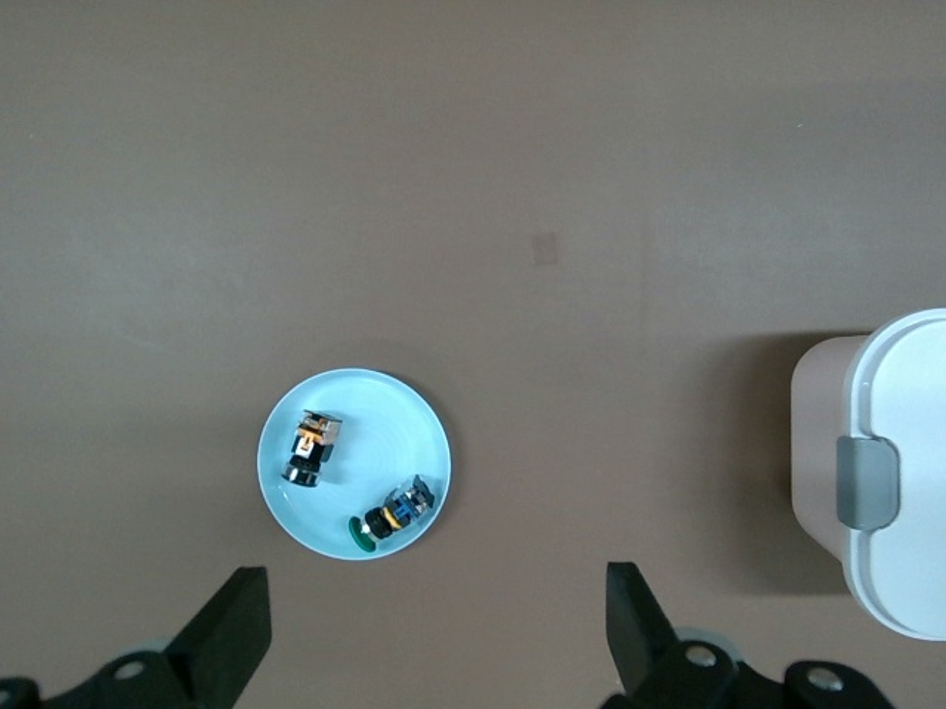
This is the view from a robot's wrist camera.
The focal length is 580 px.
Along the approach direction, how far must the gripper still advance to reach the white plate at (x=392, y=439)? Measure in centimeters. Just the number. 38.8
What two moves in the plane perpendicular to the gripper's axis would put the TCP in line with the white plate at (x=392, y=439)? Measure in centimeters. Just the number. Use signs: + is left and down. +7.3, +4.8
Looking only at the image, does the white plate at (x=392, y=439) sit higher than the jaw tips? yes
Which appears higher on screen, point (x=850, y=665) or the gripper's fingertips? the gripper's fingertips
